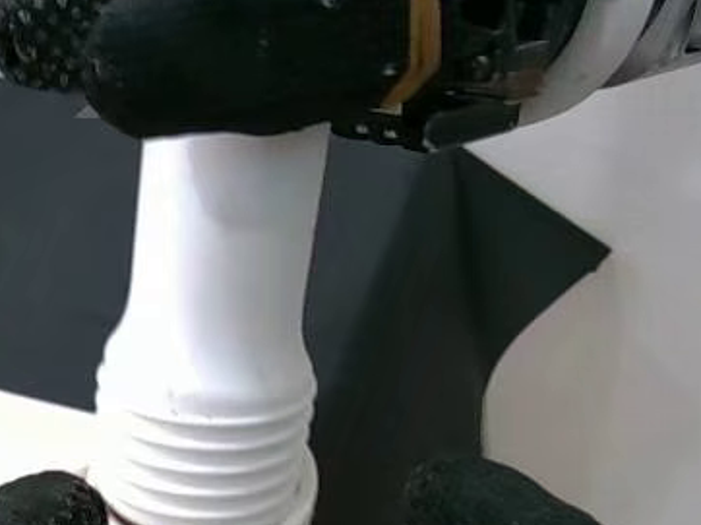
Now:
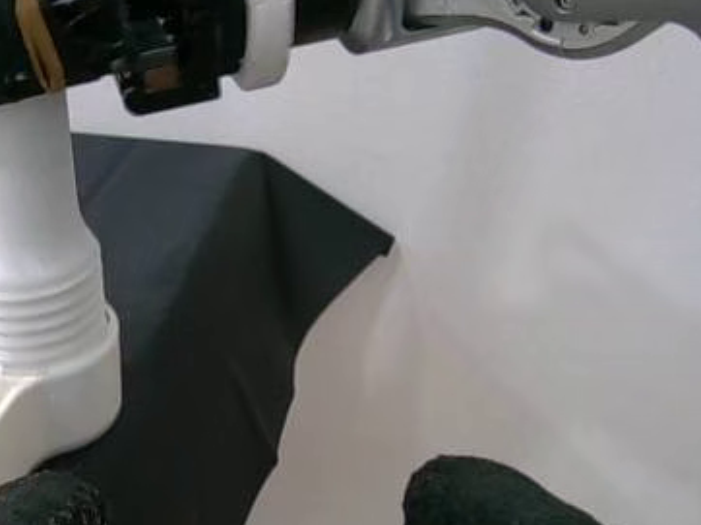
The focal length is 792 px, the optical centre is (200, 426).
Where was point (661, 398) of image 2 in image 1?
out of view
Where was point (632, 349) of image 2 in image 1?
out of view
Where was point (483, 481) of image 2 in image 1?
on the gripper
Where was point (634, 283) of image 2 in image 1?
out of view
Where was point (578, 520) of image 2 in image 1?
on the gripper
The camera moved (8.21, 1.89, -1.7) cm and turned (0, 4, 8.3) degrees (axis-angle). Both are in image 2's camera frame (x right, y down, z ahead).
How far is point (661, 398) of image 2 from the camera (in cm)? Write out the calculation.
Same point in image 1: out of view, so can't triangulate
Depth ~ 54.6 cm
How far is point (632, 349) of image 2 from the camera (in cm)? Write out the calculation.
Same point in image 1: out of view, so can't triangulate
Depth ~ 52.7 cm
